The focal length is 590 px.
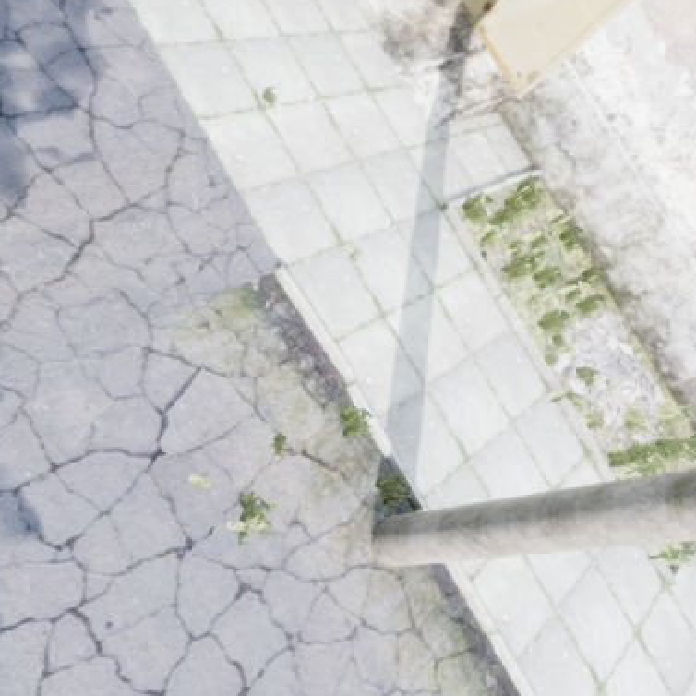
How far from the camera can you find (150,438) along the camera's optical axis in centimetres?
517

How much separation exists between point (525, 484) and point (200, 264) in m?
4.77

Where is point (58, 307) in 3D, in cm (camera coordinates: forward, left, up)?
(511, 260, 37)

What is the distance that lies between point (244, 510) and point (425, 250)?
14.4ft

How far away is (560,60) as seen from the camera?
30.5 feet

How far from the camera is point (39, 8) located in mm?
6052

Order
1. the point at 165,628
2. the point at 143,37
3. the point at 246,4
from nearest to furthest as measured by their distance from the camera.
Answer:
the point at 165,628 → the point at 143,37 → the point at 246,4

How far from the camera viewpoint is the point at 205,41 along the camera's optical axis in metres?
7.18

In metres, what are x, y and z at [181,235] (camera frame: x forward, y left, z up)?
(6.06, 1.75, 1.18)

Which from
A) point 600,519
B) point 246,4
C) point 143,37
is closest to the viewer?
point 600,519

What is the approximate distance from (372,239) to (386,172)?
3.96 feet

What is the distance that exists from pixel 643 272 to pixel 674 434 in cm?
262

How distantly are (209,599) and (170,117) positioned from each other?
16.5 ft

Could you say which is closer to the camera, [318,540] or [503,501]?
[503,501]

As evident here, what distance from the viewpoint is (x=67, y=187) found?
18.2 ft

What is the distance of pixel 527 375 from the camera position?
828 cm

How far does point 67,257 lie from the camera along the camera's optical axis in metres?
5.31

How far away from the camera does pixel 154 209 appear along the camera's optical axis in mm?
5985

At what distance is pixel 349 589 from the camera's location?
574 centimetres

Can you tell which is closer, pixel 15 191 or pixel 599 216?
pixel 15 191

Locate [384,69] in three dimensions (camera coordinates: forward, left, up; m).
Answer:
(8.96, -0.53, 4.21)

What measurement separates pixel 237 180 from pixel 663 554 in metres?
7.34

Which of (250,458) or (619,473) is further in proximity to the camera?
(619,473)
